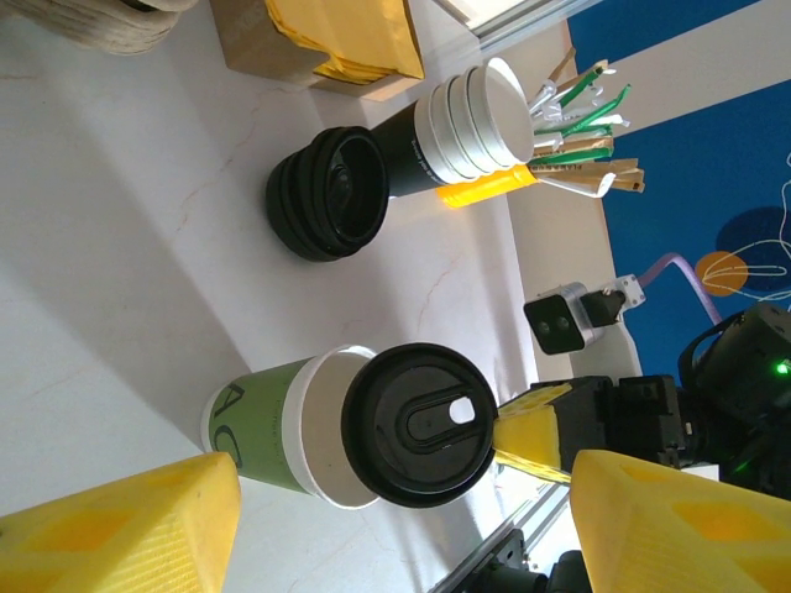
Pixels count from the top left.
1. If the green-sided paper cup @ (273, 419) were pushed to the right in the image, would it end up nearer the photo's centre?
yes
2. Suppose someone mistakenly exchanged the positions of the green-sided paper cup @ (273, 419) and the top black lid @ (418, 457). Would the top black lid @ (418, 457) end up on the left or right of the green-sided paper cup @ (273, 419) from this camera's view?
left
